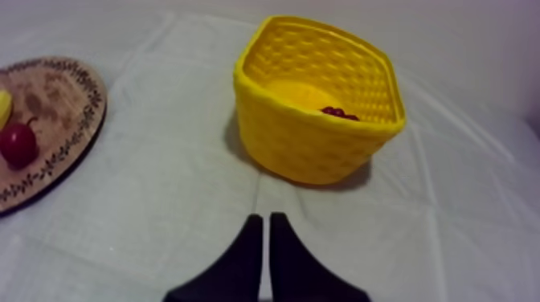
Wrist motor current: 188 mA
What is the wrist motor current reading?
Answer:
The wrist motor current is 188 mA.
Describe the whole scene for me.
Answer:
A yellow basket with a woven-looking texture sits on a white cloth, with something small and dark red inside it. At the left edge is part of a round, brown plate with a dark patterned rim, holding a red fruit with a stem and a yellow item that is cut off by the frame. The dark fingers of a gripper reach in from the bottom.
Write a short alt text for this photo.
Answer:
A yellow basket stands on a white cloth near a round plate with a red fruit on it.
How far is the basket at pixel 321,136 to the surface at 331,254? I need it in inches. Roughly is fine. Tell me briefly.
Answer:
Going straight from the basket at pixel 321,136 to the surface at 331,254 covers 5 in.
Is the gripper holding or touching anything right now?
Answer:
No, the gripper looks empty and isn't touching any object.
